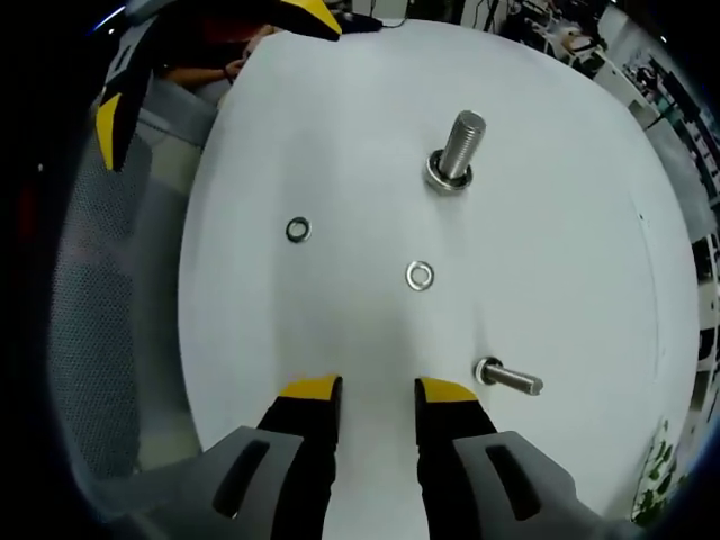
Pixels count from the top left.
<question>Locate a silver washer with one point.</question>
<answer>(421, 275)</answer>
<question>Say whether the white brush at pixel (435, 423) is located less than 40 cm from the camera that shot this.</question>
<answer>white brush not found</answer>
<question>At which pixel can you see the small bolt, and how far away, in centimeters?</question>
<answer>(509, 379), 10 cm</answer>
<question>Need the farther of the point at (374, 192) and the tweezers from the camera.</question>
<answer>not in view</answer>
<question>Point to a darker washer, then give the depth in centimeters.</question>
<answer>(296, 230), 16 cm</answer>
